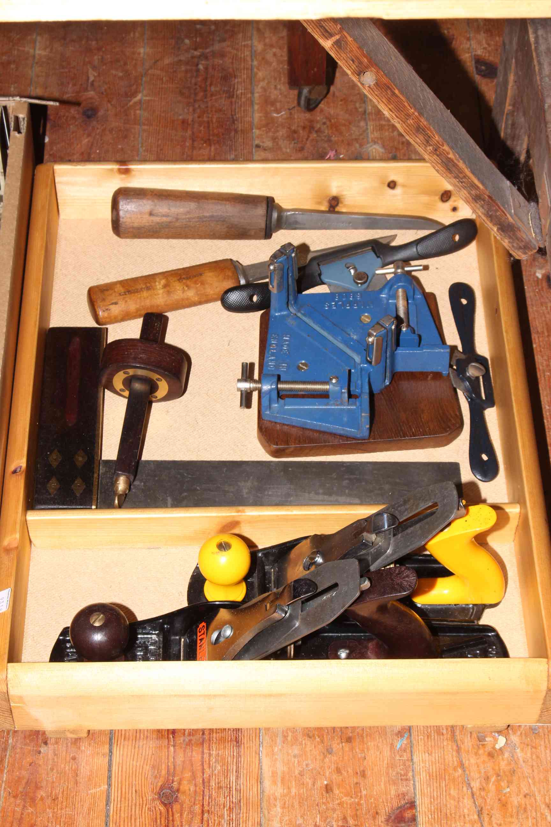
- Which one is closer to the lens, the spot at pixel (159, 411) or the hand plane at pixel (281, 626), in this image?
= hand plane at pixel (281, 626)
- Which one is closer to the lens, the spot at pixel (100, 131) or the black plastic handled tool at pixel (384, 253), in this image?
= black plastic handled tool at pixel (384, 253)
- Need depth of the blue metal clamp at pixel (340, 346) from the camera. In millimetres, please.
= 1035
- What's the depth to the spot at pixel (85, 389), in millimetres?
= 1061
- For this image, determine the depth of the spot at pixel (294, 444). In millimetres, please.
= 1031
- Kindly provide the distance between the black plastic handled tool at pixel (384, 253) and the blue metal clamp at pixel (340, 346). In millimetres, please.
= 123
